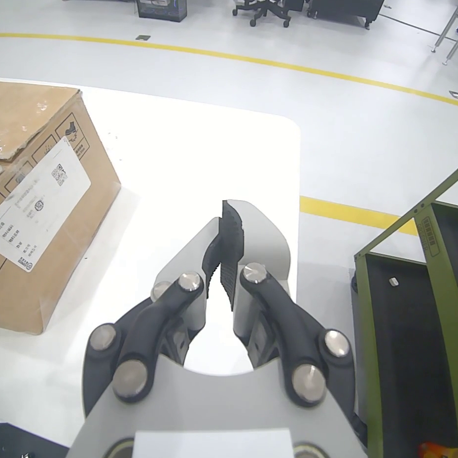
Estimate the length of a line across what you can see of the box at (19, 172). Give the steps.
True span ≈ 27.4 cm
Opposite edges: (19, 84), (19, 331)
Span in the image = 331 − 84 = 247 px
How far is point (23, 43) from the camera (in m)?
1.990
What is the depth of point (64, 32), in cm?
212.9
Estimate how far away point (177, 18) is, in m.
2.369
